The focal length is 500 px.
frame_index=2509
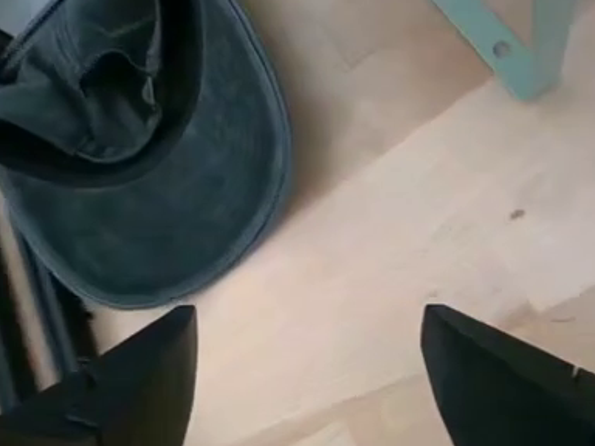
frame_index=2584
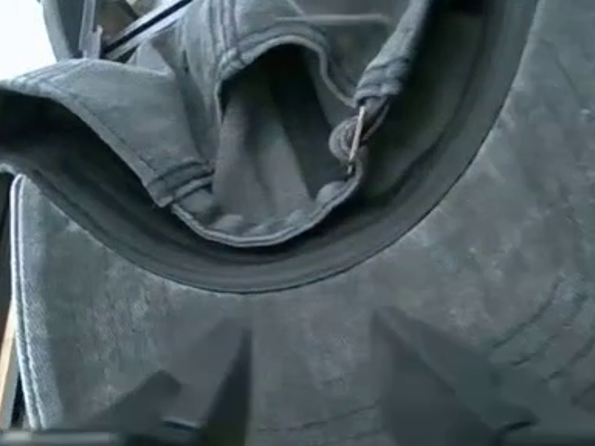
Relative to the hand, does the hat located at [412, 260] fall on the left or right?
That's right.
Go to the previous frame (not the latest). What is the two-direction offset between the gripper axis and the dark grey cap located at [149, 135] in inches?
Move 2.9 inches left and 0.5 inches up to align with the dark grey cap located at [149, 135].
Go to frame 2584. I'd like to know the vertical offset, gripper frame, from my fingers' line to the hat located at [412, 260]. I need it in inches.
Estimate: 0.5 inches up.
